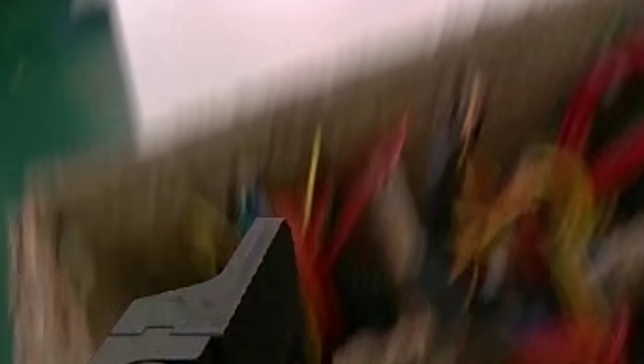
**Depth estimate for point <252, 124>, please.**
approximately 0.316 meters

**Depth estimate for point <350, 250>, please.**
approximately 0.307 meters

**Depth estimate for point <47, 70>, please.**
approximately 1.807 meters

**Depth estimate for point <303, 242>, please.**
approximately 0.307 meters

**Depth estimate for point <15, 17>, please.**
approximately 1.940 meters

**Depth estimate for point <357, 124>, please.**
approximately 0.321 meters

